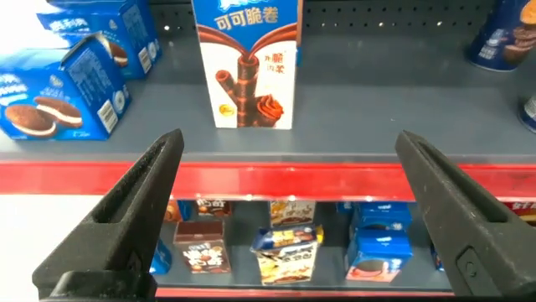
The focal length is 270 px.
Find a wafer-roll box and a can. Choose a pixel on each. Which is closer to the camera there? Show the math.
Wafer-roll box: at (246, 28), depth ≈ 21.4 cm
Can: at (503, 43), depth ≈ 33.1 cm
Depths: 21.4 < 33.1
Closer to the camera: wafer-roll box
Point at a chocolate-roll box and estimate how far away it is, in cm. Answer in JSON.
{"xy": [118, 18], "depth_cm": 30.5}
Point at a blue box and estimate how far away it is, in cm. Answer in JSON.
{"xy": [65, 96], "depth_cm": 24.3}
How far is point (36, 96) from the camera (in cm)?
24.4
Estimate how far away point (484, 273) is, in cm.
7.2
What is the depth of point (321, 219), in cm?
63.6
